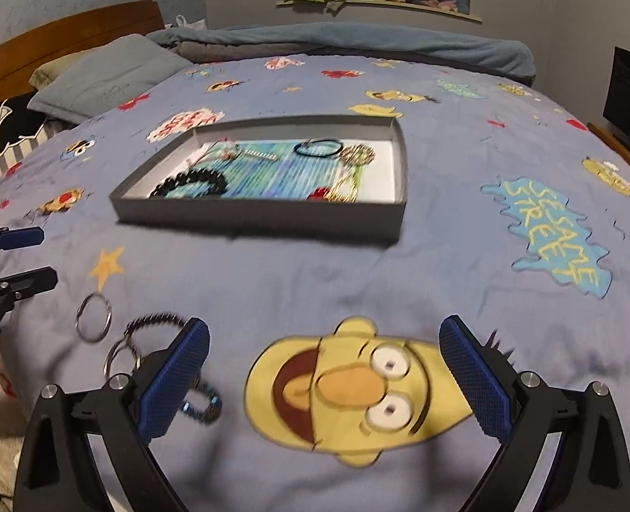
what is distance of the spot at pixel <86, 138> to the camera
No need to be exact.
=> 20 in
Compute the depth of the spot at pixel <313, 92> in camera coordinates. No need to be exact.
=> 22 in
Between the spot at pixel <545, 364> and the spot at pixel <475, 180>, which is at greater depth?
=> the spot at pixel <475, 180>
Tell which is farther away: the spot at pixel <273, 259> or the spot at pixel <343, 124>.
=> the spot at pixel <343, 124>
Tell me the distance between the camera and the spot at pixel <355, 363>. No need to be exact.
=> 6 in
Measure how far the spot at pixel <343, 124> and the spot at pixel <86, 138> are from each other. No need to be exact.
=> 25 in
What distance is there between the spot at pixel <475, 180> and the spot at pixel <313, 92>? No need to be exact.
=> 17 in
